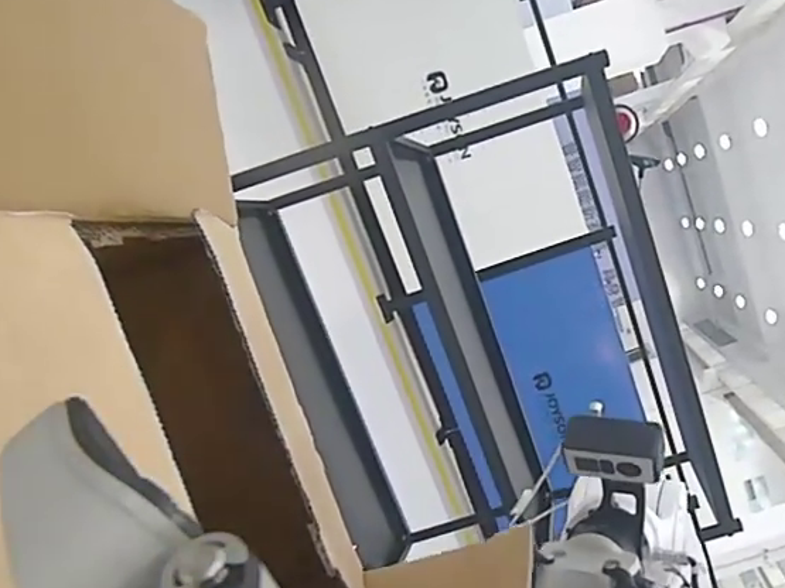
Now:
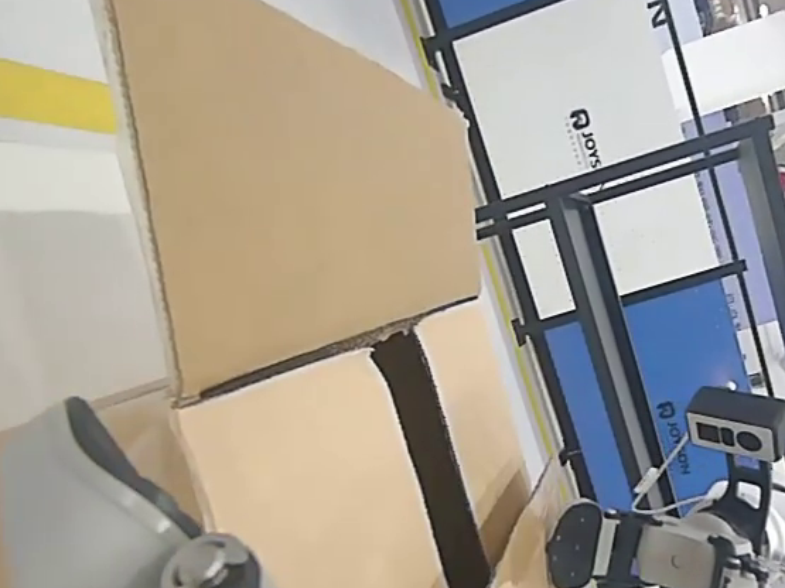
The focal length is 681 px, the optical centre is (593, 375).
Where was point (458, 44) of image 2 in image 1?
[301, 0]
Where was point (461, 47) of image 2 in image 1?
[304, 3]
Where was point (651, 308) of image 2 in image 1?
[516, 280]
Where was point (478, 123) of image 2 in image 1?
[327, 85]
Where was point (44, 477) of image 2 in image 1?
on the gripper
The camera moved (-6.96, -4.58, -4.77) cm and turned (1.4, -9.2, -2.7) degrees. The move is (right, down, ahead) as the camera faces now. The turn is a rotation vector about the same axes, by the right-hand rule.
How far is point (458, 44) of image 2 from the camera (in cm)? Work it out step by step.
In image 1: (301, 0)
Lens distortion: too large to triangulate
Depth by eye ~ 311.6 cm
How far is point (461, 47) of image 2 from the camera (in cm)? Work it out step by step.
In image 1: (304, 3)
Lens distortion: too large to triangulate
Depth by eye ~ 311.7 cm
